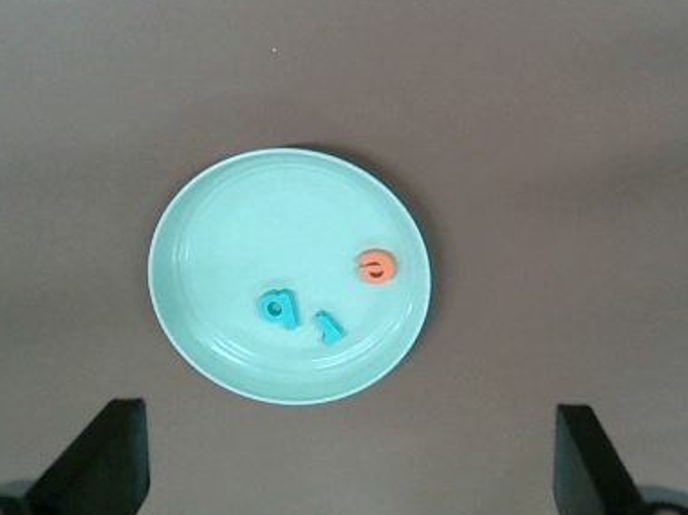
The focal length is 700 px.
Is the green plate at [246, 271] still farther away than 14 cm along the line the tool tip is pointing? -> yes
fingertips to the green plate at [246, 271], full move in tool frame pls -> It's 10.1 cm left, 5.8 cm down and 34.3 cm forward in the gripper's frame.
